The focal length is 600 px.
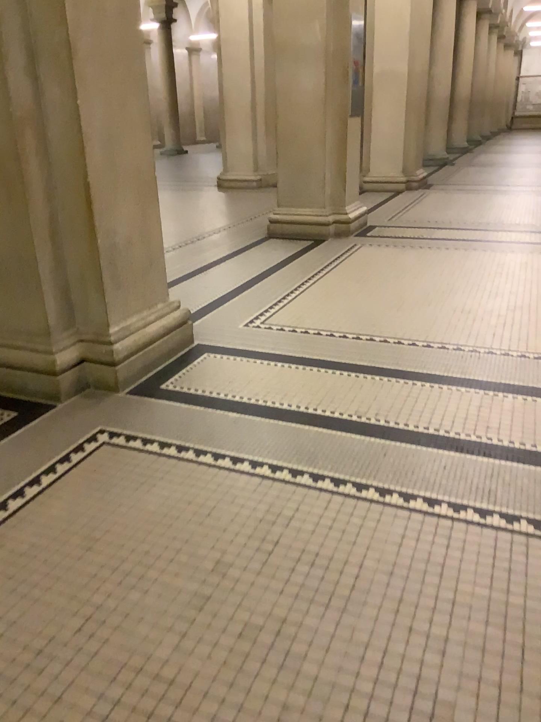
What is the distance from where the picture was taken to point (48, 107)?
2533 millimetres

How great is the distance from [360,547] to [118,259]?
178cm

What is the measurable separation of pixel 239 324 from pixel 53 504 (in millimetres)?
1963

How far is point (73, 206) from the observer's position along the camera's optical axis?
2721 mm

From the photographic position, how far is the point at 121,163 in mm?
2783

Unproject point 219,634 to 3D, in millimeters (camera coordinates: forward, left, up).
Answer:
(1513, 125, -712)

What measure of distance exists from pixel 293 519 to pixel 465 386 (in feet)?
4.27

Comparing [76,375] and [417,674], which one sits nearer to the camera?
[417,674]

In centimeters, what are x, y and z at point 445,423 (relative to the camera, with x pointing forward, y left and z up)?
(251, -74, -29)

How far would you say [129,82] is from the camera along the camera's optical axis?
9.04 feet

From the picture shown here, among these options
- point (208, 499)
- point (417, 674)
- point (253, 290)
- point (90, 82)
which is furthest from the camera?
point (253, 290)

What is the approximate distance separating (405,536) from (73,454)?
1.32m

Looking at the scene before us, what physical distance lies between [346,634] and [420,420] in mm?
1217

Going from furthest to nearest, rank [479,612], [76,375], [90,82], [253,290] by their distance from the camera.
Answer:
[253,290] → [76,375] → [90,82] → [479,612]

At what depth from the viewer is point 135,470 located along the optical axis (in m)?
2.25

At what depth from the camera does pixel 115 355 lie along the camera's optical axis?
112 inches

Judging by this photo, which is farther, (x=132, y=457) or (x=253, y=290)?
(x=253, y=290)

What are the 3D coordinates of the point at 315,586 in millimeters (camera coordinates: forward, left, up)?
(1664, -129, -650)

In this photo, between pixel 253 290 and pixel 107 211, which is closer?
pixel 107 211

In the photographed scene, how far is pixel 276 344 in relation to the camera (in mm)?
3471

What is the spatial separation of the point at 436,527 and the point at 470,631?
0.40 meters

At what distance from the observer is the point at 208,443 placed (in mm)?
2434

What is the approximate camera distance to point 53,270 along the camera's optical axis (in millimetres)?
2756
